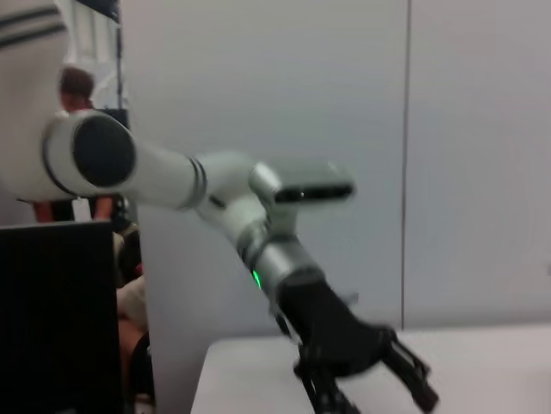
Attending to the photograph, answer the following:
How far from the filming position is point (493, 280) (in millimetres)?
786

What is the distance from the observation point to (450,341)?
0.740m

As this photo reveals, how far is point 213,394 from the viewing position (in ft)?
2.078

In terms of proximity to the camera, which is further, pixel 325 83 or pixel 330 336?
pixel 325 83

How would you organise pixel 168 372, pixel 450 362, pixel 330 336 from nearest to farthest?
pixel 330 336 → pixel 450 362 → pixel 168 372

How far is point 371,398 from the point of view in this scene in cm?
60.7

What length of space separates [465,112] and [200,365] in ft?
1.741

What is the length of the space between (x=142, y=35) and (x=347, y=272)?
436 mm

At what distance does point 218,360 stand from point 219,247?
15.8cm

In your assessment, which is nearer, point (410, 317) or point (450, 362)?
point (450, 362)

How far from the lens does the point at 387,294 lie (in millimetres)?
785

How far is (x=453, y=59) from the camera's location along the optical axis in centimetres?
71.2

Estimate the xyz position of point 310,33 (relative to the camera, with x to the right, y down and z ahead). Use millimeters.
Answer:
(39, -234, 699)

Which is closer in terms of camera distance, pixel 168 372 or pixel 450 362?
pixel 450 362

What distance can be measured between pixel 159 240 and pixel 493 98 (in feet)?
1.668

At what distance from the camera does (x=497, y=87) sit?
722 millimetres

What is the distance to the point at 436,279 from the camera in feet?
2.567

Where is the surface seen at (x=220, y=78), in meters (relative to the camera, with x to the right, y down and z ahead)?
(-0.081, -0.177, 0.707)

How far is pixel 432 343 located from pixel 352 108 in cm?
34.6

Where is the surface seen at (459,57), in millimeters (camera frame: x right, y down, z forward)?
(241, -205, 711)

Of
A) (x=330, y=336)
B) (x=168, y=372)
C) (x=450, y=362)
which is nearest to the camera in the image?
(x=330, y=336)

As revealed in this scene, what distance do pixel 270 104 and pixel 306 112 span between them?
50mm

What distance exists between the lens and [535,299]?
79.5cm
